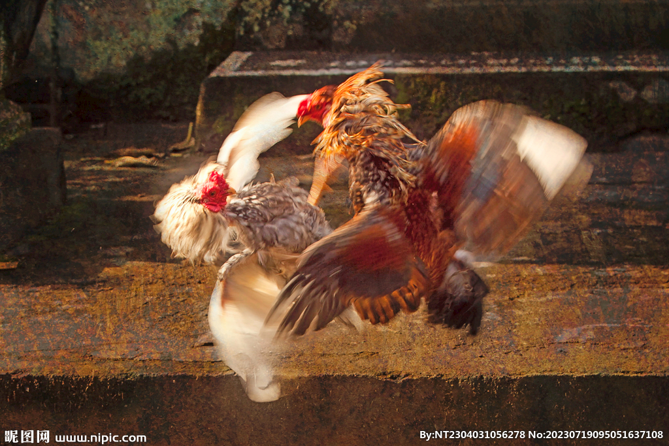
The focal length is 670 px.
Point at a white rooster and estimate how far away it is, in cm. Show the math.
Pixel: (251, 226)
Edges: (249, 395), (257, 101)
Span in the image = sqrt((257 - 249)^2 + (395 - 101)^2) = 294 px
True span ≈ 50.7 cm
Depth = focal length * true span / span in the image = 670 * 50.7 / 294 = 115.5 cm
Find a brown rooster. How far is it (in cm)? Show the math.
Pixel: (420, 205)
Edges: (268, 317), (551, 122)
Span in the image = sqrt((551 - 268)^2 + (317 - 122)^2) = 344 px
True span ≈ 53.0 cm
Depth = focal length * true span / span in the image = 670 * 53.0 / 344 = 103.2 cm
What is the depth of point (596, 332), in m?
1.378
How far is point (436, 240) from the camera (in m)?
1.071
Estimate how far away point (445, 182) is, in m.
1.049
